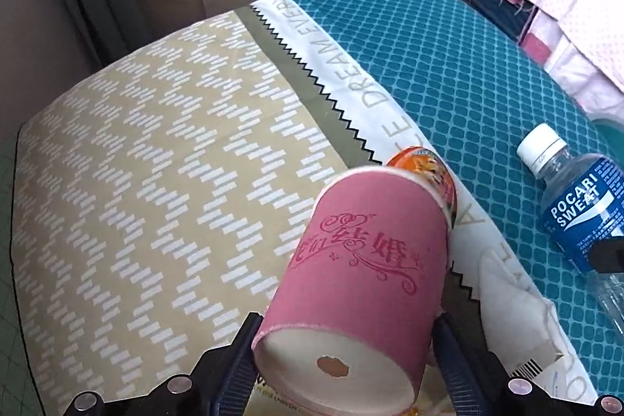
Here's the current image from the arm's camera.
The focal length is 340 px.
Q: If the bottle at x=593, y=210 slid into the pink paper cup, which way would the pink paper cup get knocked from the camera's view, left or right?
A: left
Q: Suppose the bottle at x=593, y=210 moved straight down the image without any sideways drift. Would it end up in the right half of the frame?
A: yes
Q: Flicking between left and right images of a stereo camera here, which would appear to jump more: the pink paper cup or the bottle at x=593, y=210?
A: the pink paper cup
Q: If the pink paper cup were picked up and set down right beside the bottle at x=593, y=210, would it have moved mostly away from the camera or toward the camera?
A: away from the camera
